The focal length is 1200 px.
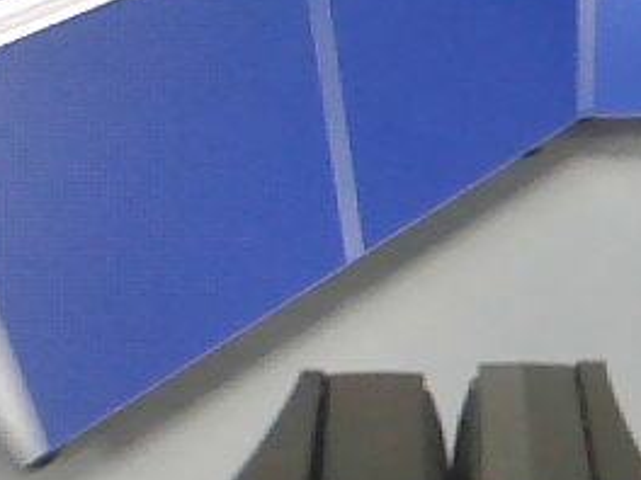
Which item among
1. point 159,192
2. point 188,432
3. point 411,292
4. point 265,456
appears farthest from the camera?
point 411,292

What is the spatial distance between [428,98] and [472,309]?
25.5cm

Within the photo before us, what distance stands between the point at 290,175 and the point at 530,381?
109.8 cm

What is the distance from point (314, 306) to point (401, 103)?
28.2 centimetres

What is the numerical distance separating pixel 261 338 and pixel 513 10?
1.527 ft

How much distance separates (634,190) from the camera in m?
1.498

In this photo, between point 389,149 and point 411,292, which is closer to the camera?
point 389,149

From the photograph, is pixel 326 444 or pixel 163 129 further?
pixel 163 129

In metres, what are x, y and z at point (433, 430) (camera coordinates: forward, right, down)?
(0.112, 0.011, 0.018)

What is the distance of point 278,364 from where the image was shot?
4.396 feet

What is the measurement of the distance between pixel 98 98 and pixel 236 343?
1.423 ft

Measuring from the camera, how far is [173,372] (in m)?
1.233

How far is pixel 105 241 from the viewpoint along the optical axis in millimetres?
1099

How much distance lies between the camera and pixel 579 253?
4.659 ft

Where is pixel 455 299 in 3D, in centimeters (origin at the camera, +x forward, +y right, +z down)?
(138.3, 15.6, 7.0)

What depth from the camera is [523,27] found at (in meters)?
1.333

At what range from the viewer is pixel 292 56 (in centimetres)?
113.3

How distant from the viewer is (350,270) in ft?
4.750

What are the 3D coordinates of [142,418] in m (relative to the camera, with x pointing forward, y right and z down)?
(1.307, -0.184, 0.186)

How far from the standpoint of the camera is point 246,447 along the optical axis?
49.51 inches

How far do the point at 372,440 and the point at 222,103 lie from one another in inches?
39.84

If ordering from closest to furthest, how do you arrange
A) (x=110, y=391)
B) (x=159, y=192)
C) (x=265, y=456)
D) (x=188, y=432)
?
(x=265, y=456)
(x=159, y=192)
(x=110, y=391)
(x=188, y=432)
